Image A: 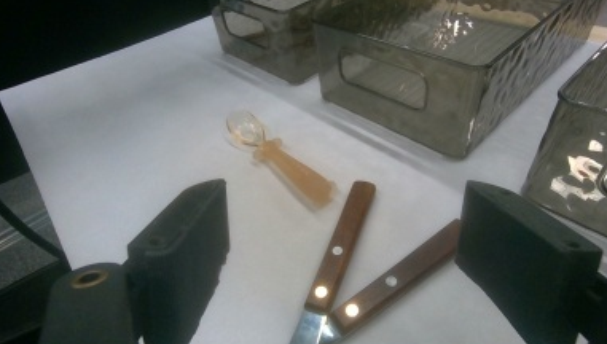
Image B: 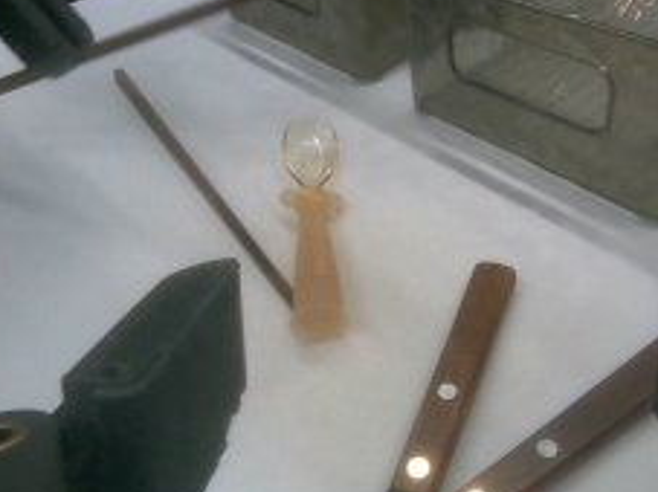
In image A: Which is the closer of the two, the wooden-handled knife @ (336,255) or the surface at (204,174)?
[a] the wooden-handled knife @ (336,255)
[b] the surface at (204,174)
a
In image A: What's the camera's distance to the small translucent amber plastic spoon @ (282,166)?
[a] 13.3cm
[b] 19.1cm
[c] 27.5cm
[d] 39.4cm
c
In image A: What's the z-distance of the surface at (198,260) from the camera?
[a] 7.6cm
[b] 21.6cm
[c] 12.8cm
a
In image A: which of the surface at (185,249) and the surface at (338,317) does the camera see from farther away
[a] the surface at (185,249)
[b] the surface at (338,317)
b
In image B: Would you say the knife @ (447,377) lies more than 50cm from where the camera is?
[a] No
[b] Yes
a
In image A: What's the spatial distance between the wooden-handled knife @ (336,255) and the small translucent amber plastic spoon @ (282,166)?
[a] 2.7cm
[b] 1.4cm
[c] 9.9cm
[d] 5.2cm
c
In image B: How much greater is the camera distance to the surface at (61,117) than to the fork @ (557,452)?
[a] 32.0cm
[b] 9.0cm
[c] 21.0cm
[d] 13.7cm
c
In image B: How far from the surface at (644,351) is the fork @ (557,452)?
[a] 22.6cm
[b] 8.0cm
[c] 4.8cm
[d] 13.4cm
c
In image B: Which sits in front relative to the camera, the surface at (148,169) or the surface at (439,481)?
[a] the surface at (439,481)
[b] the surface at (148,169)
a
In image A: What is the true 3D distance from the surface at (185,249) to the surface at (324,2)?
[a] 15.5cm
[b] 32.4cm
b
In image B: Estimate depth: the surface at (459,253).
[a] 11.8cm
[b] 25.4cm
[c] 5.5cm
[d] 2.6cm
b
